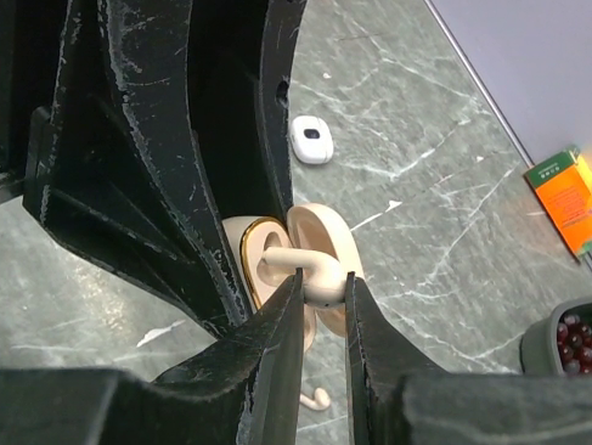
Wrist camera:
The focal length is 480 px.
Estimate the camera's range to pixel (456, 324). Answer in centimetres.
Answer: roughly 52.7 cm
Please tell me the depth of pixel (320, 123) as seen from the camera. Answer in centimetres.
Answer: roughly 51.6 cm
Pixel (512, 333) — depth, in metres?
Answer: roughly 0.561 m
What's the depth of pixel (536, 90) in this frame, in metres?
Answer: roughly 0.703 m
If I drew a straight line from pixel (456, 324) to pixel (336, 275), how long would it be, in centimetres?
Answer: roughly 42.7 cm
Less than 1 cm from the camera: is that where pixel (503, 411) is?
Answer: no
